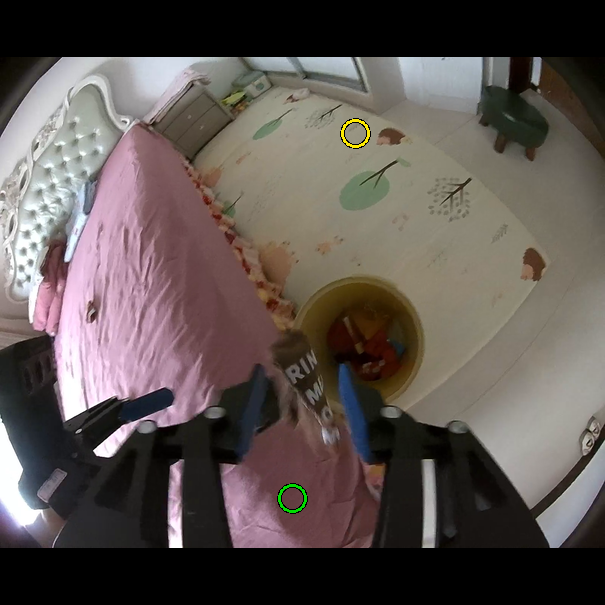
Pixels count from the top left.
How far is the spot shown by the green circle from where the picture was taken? Maybe 9.0 inches.
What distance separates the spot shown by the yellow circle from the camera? Its depth is about 31.6 inches.
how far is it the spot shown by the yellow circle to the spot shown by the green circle Estimated: 48.2 inches.
